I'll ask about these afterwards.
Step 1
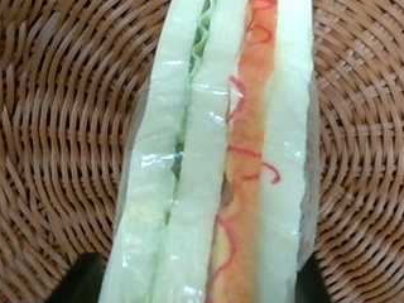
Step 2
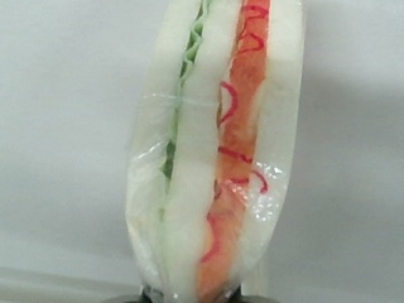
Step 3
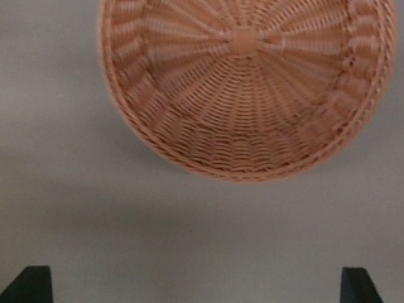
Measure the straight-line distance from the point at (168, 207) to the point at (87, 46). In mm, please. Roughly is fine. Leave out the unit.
216
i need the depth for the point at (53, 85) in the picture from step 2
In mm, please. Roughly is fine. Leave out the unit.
261
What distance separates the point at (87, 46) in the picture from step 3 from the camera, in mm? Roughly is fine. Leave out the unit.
547
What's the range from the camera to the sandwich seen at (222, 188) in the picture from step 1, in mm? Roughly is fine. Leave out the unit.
132
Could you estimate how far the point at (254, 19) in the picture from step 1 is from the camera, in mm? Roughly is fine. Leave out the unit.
151
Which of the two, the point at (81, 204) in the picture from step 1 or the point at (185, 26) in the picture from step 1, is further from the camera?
point at (81, 204) in the picture from step 1
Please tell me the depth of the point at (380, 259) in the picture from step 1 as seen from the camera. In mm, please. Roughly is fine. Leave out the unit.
226
